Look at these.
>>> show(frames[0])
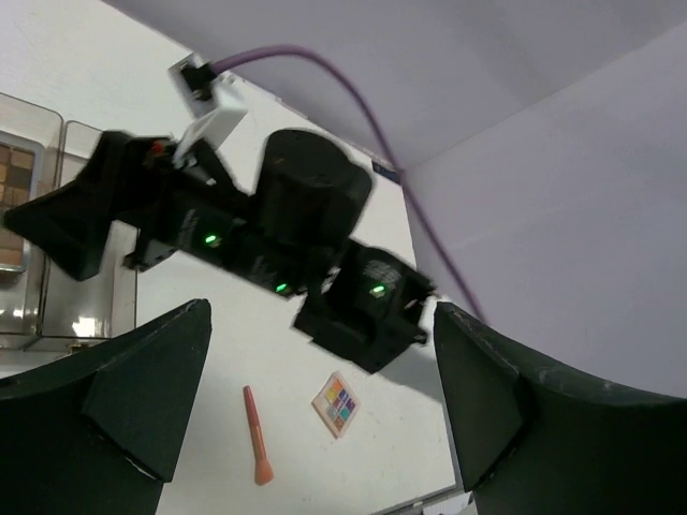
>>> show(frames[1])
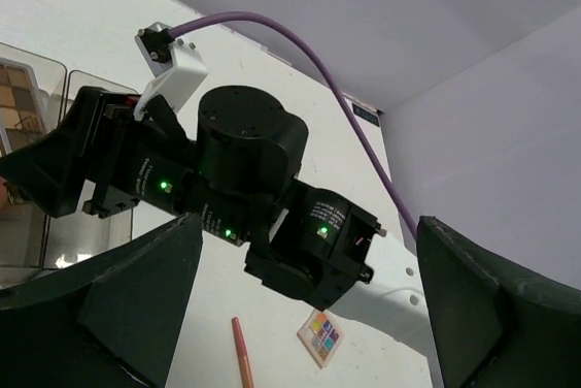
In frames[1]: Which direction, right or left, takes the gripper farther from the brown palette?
right
